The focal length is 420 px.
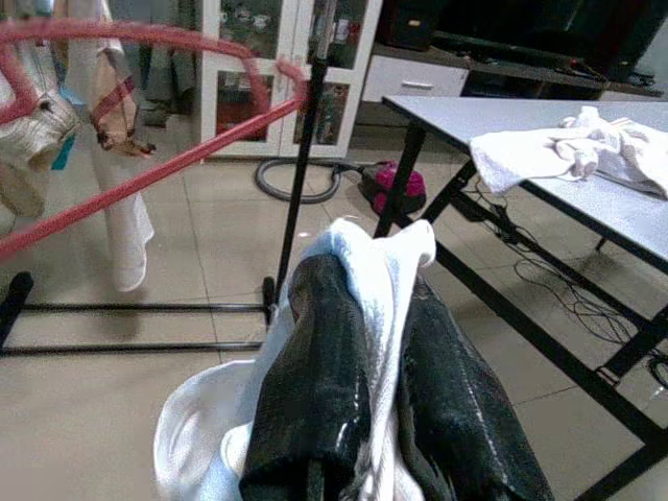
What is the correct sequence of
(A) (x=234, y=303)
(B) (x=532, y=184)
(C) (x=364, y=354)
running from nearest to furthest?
(C) (x=364, y=354)
(B) (x=532, y=184)
(A) (x=234, y=303)

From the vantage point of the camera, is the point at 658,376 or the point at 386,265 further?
the point at 658,376

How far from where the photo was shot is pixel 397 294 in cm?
7.4

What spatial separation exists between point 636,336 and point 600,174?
0.247m

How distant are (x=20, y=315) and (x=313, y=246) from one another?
1.250 m

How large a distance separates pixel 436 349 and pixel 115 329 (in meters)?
1.163

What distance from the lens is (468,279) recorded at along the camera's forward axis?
723 mm

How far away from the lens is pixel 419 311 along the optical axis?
7.2 cm

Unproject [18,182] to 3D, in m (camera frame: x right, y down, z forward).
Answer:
(-0.613, -0.125, 0.821)

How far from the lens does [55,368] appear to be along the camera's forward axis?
94.9 cm

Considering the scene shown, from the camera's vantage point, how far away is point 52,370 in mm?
948

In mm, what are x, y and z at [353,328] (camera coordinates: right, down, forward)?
(3, 12, 63)

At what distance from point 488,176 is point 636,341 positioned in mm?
311

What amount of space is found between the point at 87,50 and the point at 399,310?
0.718m

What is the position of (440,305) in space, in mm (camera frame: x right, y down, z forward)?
(19, 11, 76)

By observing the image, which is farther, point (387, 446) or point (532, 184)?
point (532, 184)

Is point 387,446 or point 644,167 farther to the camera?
point 644,167

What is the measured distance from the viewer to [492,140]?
0.653 m

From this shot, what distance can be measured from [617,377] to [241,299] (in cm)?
90.3

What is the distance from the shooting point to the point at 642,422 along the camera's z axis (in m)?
0.568

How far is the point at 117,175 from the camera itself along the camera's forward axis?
770 mm

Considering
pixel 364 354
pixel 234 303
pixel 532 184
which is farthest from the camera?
pixel 234 303

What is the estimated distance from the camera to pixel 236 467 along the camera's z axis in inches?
2.83
